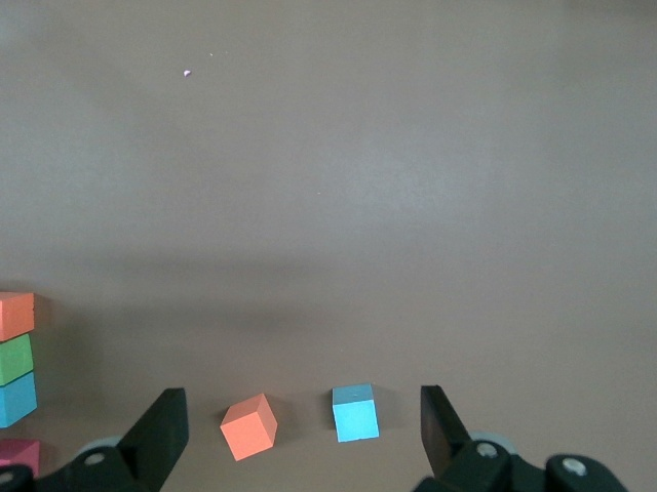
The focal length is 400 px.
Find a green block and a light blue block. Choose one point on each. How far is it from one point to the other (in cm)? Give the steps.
Green block: pixel (16, 363), depth ≈ 59.8 cm
Light blue block: pixel (354, 409), depth ≈ 57.7 cm
Offset in the image plane ≈ 51.5 cm
Depth offset = 59.8 - 57.7 = 2.1 cm
Total distance = √(offset in the image plane² + depth offset²) = √(51.5² + 2.1²) = 51.5 cm
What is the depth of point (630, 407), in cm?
63.4
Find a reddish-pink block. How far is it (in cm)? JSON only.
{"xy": [16, 451], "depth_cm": 61.7}
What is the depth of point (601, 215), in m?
0.609
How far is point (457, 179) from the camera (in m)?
0.605
